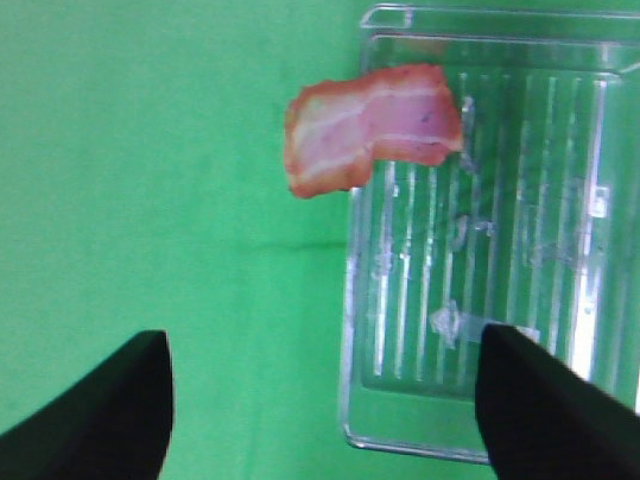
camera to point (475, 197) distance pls Around 29.9 centimetres.
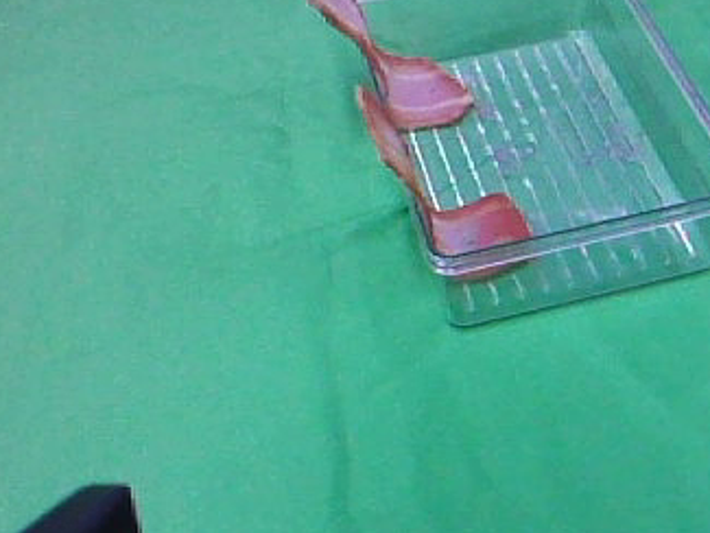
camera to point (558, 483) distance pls Around 39.3 centimetres.
